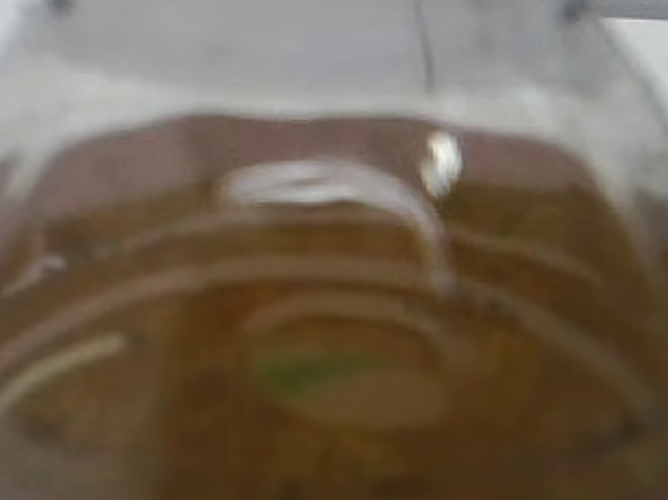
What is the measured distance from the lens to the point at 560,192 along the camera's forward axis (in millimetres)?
453

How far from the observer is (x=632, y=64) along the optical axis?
1.802ft

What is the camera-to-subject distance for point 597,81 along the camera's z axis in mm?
544

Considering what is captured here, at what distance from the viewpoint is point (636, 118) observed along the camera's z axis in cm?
50.3

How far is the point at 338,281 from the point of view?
391 millimetres

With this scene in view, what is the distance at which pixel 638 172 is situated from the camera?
0.463 m

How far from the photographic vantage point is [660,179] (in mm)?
456
